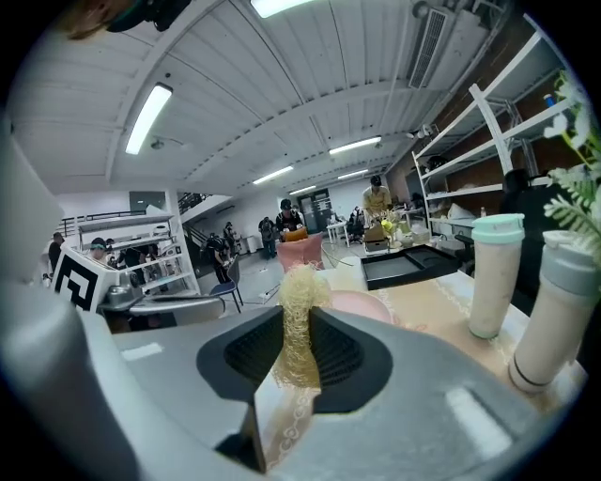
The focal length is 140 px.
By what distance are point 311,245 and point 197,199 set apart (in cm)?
542.2

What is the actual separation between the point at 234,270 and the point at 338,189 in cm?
460.4

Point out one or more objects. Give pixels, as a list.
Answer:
- pale yellow mesh sponge [301, 283]

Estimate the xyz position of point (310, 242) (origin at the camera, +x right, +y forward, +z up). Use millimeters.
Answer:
(155, 1730, -80)

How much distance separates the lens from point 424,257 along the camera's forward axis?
1.373 ft

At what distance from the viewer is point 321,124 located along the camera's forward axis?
242.3 centimetres

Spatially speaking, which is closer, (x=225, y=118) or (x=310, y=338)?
(x=310, y=338)

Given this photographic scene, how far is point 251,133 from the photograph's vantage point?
215.7 centimetres

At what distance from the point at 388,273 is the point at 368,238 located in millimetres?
779

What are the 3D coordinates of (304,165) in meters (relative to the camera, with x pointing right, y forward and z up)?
(0.209, 3.985, 2.116)

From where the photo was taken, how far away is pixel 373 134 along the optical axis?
2.928 meters

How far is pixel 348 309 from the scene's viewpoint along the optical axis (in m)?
0.320

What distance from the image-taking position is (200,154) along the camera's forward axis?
90.88 inches

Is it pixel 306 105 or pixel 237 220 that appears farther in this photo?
pixel 237 220

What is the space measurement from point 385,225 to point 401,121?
3.383 meters

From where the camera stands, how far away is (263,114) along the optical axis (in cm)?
184.4

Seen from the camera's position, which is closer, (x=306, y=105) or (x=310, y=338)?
(x=310, y=338)

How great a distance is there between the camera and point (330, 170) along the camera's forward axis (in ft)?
16.154
